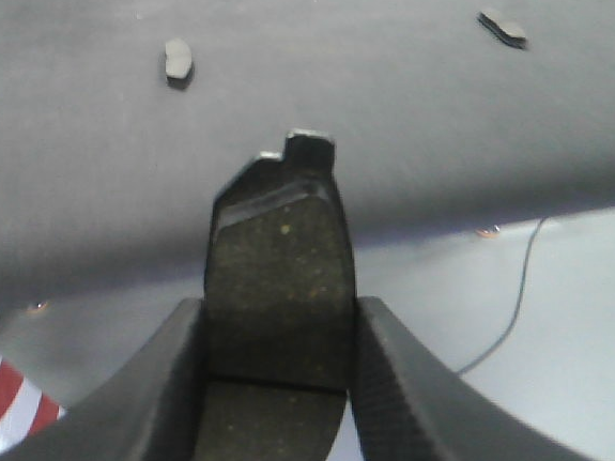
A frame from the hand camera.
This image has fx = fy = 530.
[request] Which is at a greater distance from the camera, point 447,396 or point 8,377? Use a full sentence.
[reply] Of point 447,396 and point 8,377, the more remote from the camera is point 8,377.
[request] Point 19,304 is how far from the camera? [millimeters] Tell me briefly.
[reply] The camera sees point 19,304 at a depth of 473mm.
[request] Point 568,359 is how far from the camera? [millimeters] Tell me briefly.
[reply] From the viewpoint of this photo, point 568,359 is 1422mm away.
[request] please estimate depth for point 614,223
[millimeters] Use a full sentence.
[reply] The distance from the camera to point 614,223 comes out to 1778mm.
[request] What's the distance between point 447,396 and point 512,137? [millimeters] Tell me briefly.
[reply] The estimated distance from point 512,137 to point 447,396 is 571mm.
